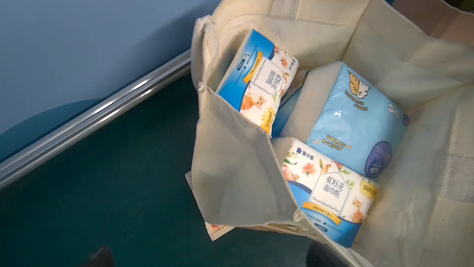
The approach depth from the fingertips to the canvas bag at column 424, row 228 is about 6.7 centimeters.
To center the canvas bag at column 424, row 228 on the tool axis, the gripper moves 21.0 centimeters to the right and 7.7 centimeters down.
